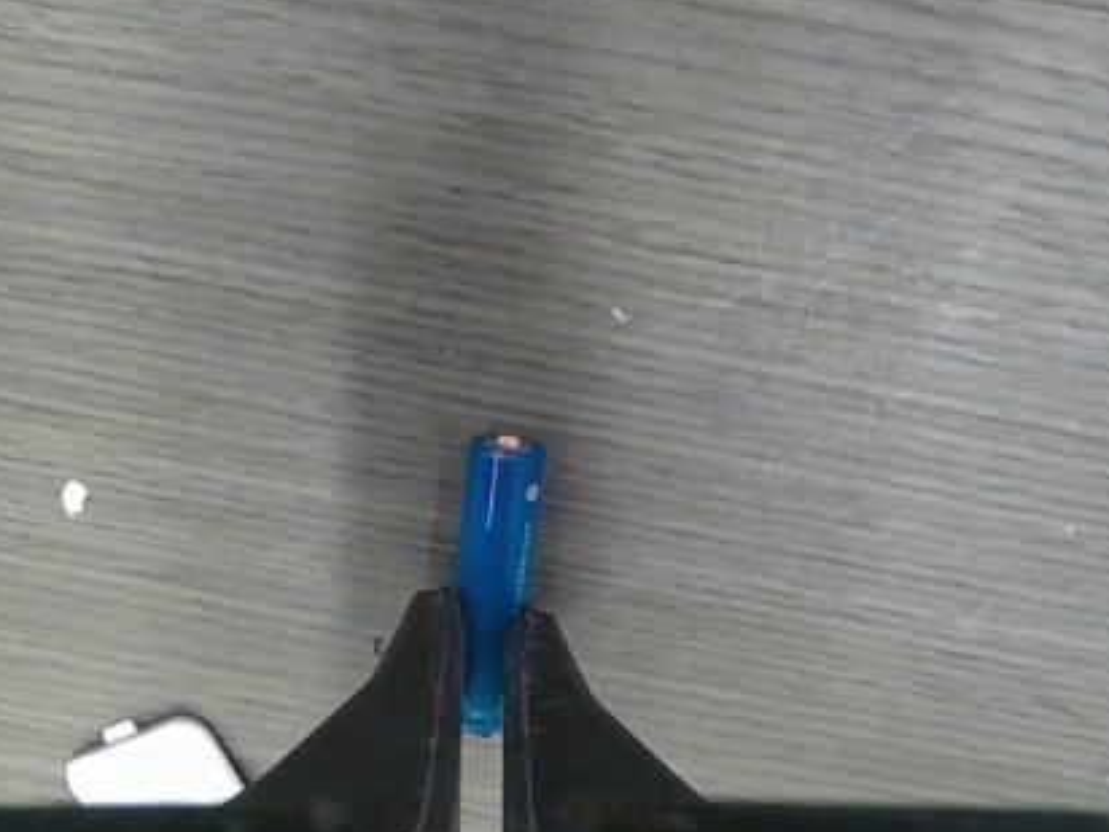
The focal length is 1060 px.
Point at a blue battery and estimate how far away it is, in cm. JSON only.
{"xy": [507, 461], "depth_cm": 13.7}
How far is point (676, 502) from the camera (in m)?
0.146
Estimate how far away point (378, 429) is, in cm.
14.4
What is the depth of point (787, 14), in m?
0.120
